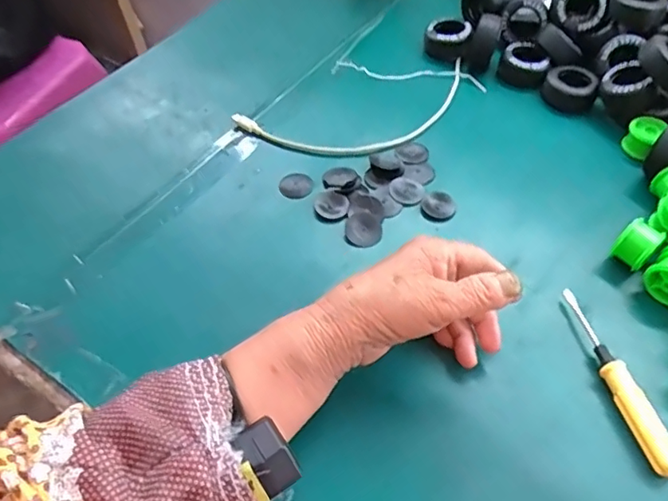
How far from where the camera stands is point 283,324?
31.3cm

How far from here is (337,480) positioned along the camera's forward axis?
0.32 meters

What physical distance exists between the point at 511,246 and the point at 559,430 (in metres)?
0.14

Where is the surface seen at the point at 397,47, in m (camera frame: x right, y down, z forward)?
(0.071, -0.227, 0.636)

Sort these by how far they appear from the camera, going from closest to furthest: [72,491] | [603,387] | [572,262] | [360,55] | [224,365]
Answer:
[72,491] < [224,365] < [603,387] < [572,262] < [360,55]

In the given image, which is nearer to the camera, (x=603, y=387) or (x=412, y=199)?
(x=603, y=387)

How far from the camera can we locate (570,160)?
49.7cm

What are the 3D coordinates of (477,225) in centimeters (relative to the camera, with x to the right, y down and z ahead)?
(11.0, -1.9, 43.7)

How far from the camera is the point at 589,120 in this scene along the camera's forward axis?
0.53m

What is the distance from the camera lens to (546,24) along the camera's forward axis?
55.7 centimetres

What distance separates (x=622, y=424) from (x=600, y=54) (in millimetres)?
358

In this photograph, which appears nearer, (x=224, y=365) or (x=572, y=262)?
(x=224, y=365)

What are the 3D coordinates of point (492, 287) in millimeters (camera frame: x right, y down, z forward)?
(89, 21, 319)

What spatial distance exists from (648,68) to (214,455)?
1.523 ft

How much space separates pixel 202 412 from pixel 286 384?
0.05m

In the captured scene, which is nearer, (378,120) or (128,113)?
(128,113)

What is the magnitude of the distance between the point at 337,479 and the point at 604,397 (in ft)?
0.58

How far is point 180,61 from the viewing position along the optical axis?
51.9cm

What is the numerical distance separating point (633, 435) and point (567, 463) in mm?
44

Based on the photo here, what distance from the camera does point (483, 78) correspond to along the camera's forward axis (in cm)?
56.3

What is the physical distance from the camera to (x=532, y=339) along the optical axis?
1.246 ft

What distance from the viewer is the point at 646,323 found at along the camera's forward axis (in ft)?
1.30

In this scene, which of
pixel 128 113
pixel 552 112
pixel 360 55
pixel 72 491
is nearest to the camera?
pixel 72 491
